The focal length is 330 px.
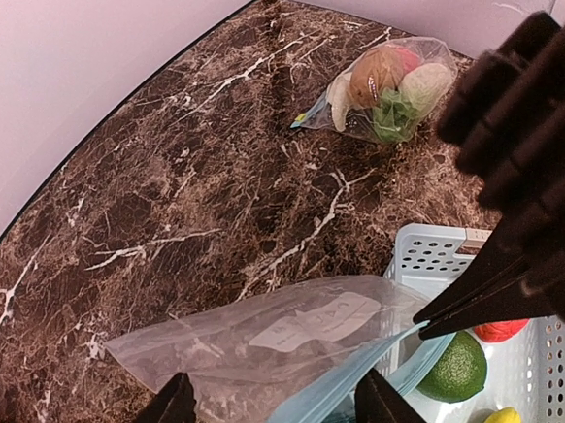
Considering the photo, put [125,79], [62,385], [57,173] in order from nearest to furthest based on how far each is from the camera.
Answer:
[62,385] < [57,173] < [125,79]

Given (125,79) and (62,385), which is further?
(125,79)

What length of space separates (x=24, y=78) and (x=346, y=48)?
0.51 m

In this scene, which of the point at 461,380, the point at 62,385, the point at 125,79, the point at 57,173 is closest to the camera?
the point at 461,380

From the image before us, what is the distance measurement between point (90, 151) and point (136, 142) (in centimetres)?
7.7

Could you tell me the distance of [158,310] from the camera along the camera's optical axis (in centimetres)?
31.6

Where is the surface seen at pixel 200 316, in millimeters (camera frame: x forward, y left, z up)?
(303, 78, -101)

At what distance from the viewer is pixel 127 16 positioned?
0.43 metres

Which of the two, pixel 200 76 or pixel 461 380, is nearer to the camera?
pixel 461 380

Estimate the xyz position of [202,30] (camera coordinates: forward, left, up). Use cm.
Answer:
(58.6, 15.7, 36.3)

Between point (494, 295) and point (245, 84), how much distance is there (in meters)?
0.46

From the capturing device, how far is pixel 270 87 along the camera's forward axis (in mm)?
471

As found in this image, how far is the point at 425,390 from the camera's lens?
23.2 cm

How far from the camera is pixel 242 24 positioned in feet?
1.89

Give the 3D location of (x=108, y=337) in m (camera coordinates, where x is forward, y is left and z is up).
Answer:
(0.301, 0.183, -0.133)

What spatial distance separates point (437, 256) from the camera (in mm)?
281

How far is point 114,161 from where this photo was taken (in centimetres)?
41.7

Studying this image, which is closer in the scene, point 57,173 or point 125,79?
point 57,173

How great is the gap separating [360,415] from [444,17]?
698 millimetres

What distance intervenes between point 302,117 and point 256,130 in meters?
0.06

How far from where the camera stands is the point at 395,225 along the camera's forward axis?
1.160 feet

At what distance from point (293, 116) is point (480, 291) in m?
0.38

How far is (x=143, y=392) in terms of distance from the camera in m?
0.27
